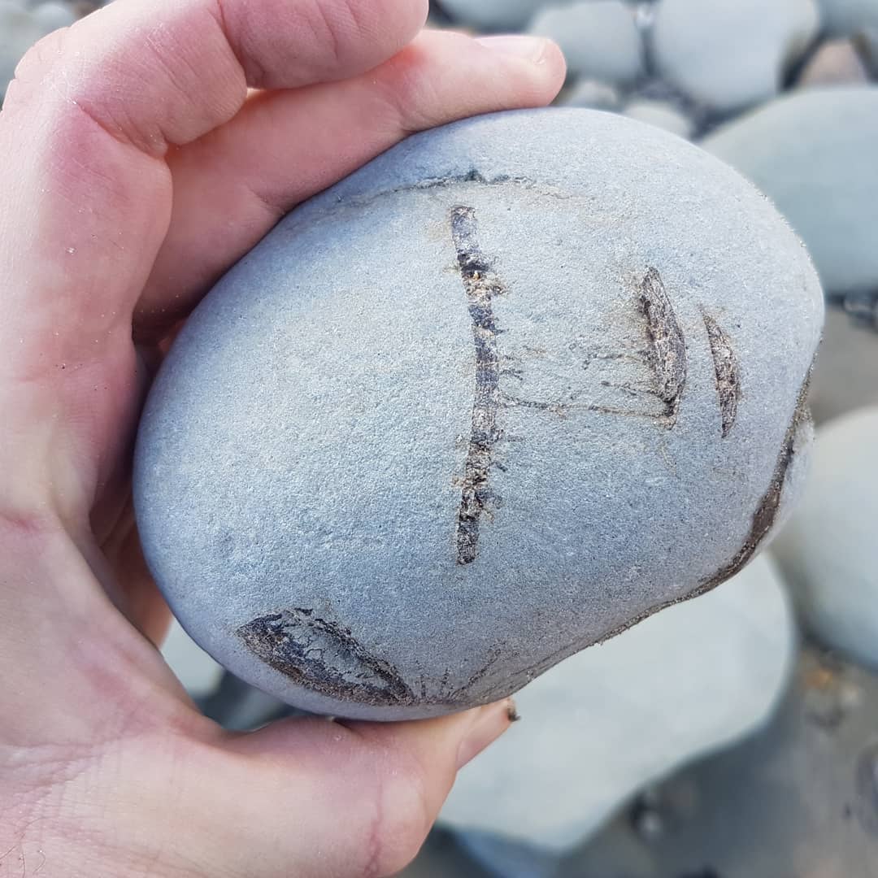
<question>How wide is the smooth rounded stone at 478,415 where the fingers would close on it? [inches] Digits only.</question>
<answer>3.3</answer>
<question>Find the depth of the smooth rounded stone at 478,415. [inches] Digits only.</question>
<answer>7.7</answer>
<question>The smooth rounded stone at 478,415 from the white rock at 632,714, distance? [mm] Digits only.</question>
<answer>152</answer>
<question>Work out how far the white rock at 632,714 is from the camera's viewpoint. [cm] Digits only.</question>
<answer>32.3</answer>
